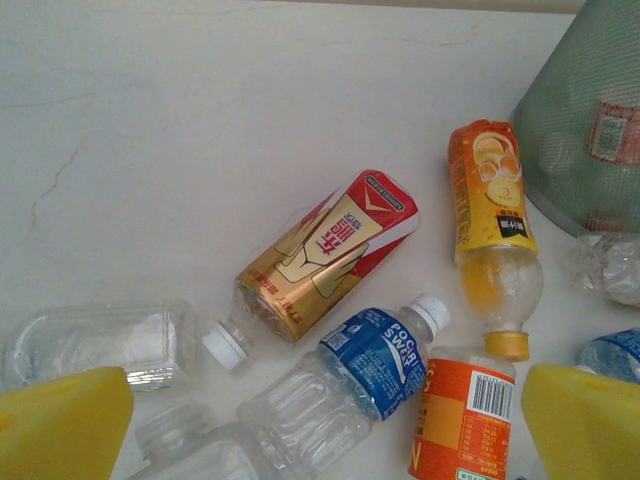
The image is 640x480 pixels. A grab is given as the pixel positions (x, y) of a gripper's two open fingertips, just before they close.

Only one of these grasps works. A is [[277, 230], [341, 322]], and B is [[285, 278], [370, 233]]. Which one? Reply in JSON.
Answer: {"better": "A", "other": "too_narrow"}

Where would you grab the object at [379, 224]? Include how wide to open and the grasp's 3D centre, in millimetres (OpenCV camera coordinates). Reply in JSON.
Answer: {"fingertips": [[273, 232], [351, 312]], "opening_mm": 86, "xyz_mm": [-7, 24, 297]}

